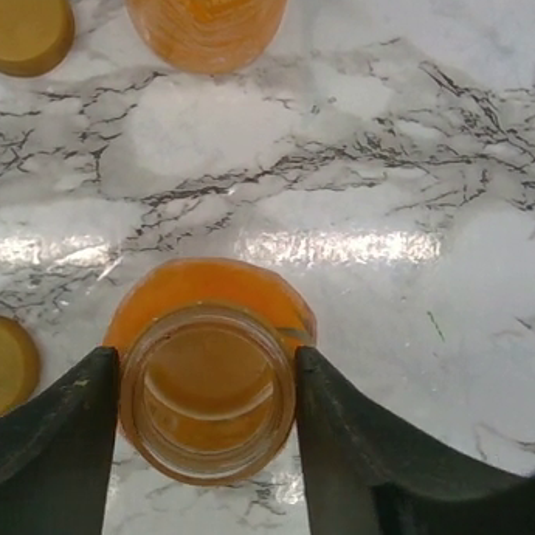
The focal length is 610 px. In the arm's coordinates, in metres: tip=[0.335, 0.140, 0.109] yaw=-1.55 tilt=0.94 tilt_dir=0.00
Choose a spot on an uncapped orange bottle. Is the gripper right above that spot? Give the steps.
Uncapped orange bottle: pixel (207, 397)
Going straight down, the gripper lands at: (205, 364)
Gap right in the picture ≈ 0.000 m
Gap up in the picture ≈ -0.008 m
Picture right, in the arm's axes = (cos(yaw), sin(yaw)) = (cos(-1.55), sin(-1.55)) = (0.021, -1.000)
Picture up, in the arm's axes = (-sin(yaw), cos(yaw)) = (1.000, 0.021)
Move = gap right * picture right + gap up * picture up = 0.000 * (0.021, -1.000) + (-0.008) * (1.000, 0.021) = (-0.008, 0.000) m
Target = tip + move = (0.335, 0.140) + (-0.008, 0.000) = (0.327, 0.140) m
Length of the move = sqrt((-0.008)^2 + 0.000^2) = 0.008 m
Lined up (within 0.02 m)? 0.008 < 0.02, so yes
